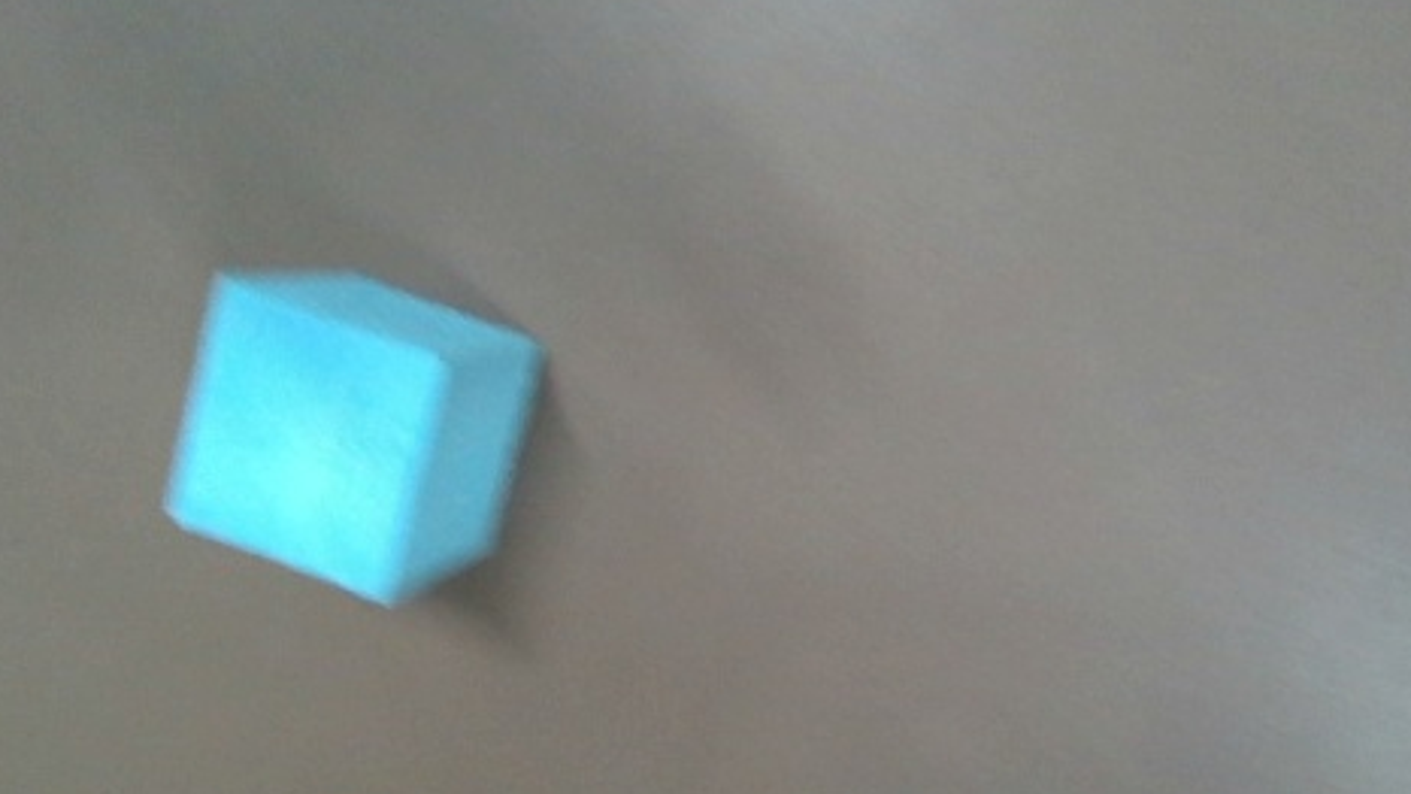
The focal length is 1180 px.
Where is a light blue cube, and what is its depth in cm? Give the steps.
Position in the image: (355, 416)
Endpoints: (191, 392), (510, 477)
Size in pixels = sqrt((510 - 191)**2 + (477 - 392)**2) = 330 px
Actual size ~ 8.2 cm
Depth = focal length * actual size / size in pixels = 1180 * 8.2 / 330 = 29.3 cm
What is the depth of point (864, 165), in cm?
30.4
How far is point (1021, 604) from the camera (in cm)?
31.5
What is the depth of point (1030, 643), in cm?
31.6
